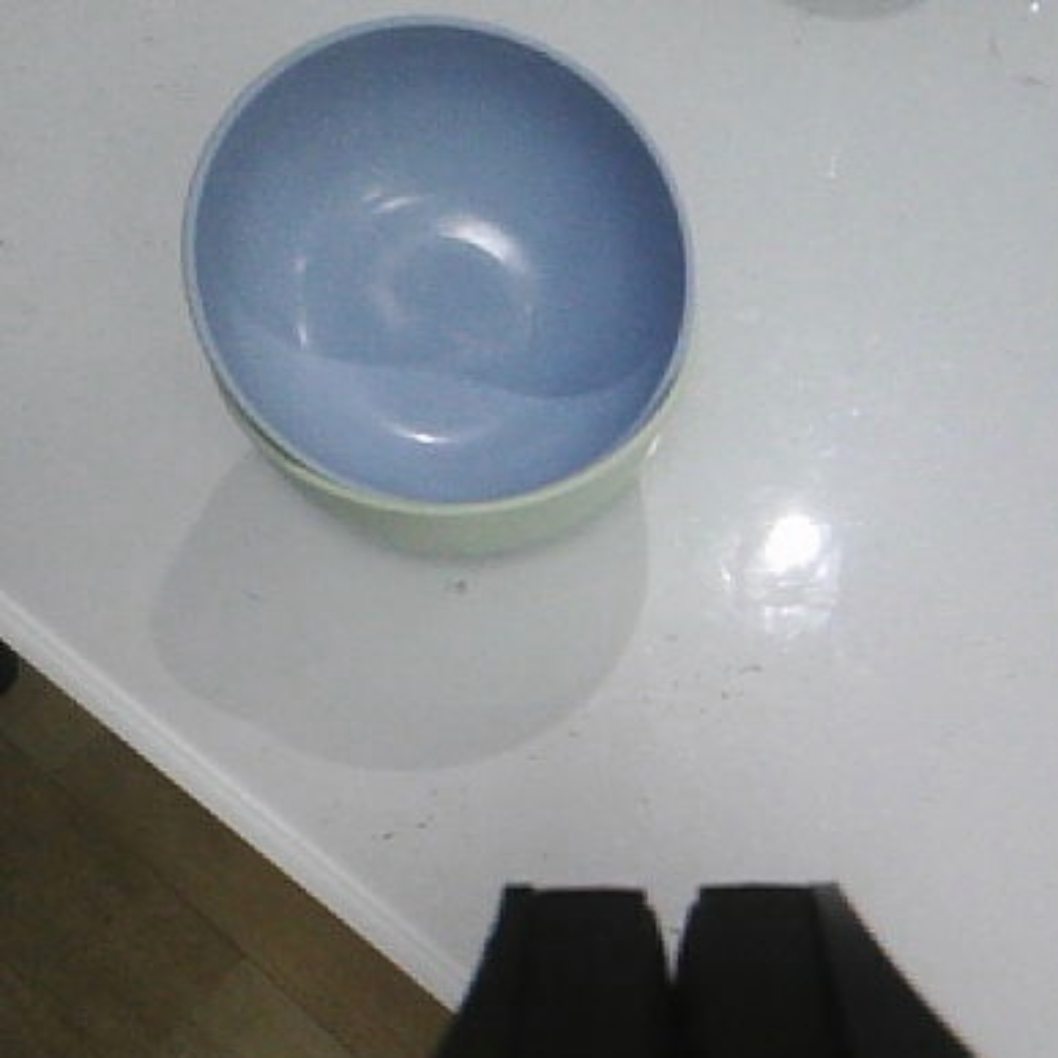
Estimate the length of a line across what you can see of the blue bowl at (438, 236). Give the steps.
Actual size ≈ 13.5 cm
Opposite edges: (188, 192), (683, 365)
Size in the image = sqrt((683 - 188)^2 + (365 - 192)^2) = 524 px
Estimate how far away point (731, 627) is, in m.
0.400
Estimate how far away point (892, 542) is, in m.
0.417
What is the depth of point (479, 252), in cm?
41.8
